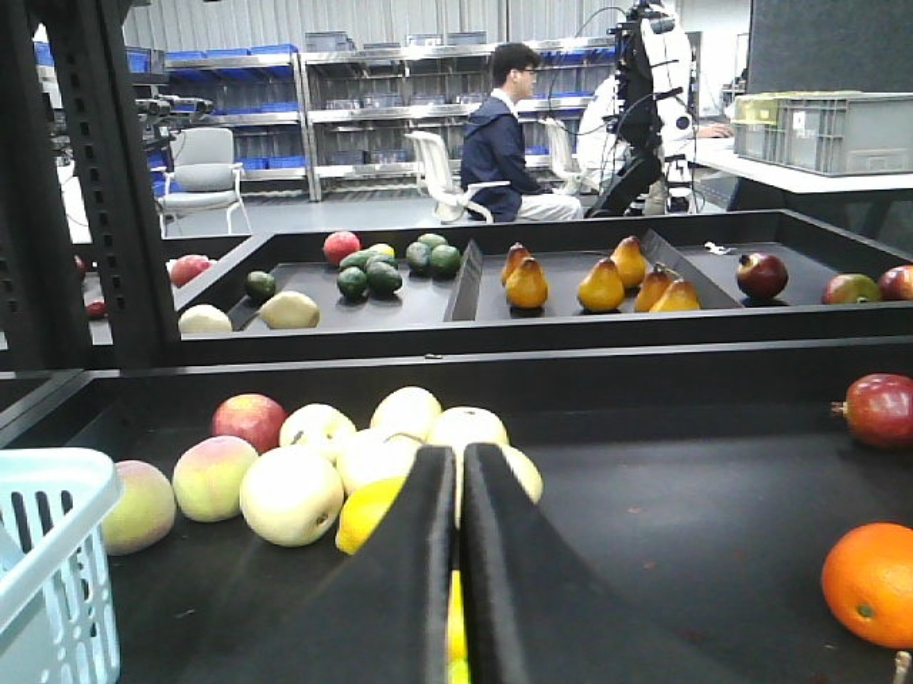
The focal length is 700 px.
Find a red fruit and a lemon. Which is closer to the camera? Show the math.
Red fruit: at (876, 409), depth ≈ 68.6 cm
Lemon: at (363, 512), depth ≈ 56.5 cm
Compare the depths: 56.5 < 68.6
Answer: lemon
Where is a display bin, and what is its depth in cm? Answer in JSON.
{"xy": [705, 480], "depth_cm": 67.8}
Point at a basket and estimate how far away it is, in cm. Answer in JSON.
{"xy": [59, 633], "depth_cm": 39.4}
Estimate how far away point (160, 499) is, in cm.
61.8
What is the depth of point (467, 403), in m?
0.84
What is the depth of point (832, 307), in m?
0.92
